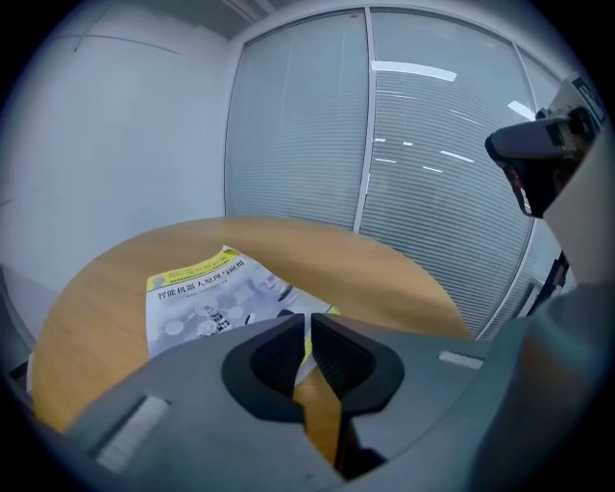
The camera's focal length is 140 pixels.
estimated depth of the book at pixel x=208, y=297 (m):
0.18
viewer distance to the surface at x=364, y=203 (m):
0.68
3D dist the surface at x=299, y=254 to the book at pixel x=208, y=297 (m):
0.24
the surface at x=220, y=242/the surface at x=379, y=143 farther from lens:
surface at x=379, y=143
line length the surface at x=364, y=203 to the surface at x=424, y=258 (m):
0.43
